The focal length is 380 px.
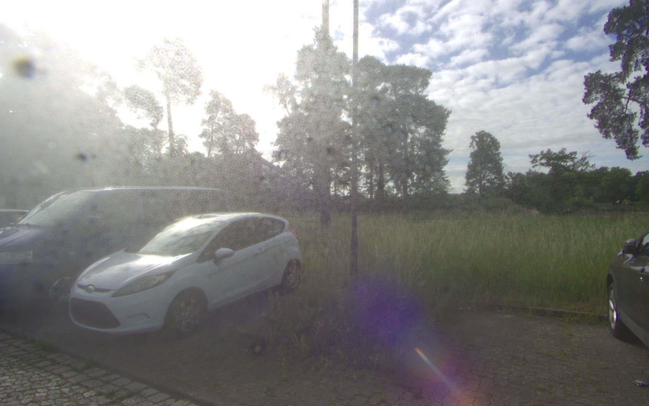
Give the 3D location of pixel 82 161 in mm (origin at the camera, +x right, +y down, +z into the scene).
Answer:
(-23805, -3932, 36646)

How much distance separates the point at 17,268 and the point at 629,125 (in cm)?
4782

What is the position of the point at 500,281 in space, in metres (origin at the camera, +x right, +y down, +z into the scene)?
(3.04, 1.31, 6.60)

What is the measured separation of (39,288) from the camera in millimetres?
5350

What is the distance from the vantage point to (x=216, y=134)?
2654 inches

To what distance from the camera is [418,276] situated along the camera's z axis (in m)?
5.38

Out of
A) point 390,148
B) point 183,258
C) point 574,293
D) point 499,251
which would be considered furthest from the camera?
point 390,148

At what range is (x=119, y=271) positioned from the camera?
14.8 ft

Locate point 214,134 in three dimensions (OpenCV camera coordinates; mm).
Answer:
(-19414, -11469, 65965)

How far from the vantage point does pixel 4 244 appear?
5251mm

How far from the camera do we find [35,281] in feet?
17.4

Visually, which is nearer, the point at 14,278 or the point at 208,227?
the point at 14,278

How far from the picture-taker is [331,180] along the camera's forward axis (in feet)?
59.6

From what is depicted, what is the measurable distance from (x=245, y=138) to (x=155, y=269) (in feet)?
203

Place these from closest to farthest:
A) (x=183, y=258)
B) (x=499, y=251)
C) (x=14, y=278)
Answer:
1. (x=183, y=258)
2. (x=14, y=278)
3. (x=499, y=251)

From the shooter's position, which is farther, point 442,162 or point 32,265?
point 442,162

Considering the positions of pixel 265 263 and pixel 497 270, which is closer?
pixel 265 263

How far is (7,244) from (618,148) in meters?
47.6

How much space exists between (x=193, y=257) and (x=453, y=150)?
4521cm

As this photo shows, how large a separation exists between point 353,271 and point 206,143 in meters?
65.3

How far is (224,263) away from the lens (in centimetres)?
526

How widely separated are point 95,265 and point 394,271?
4.01 m

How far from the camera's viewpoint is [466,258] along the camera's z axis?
25.9 feet
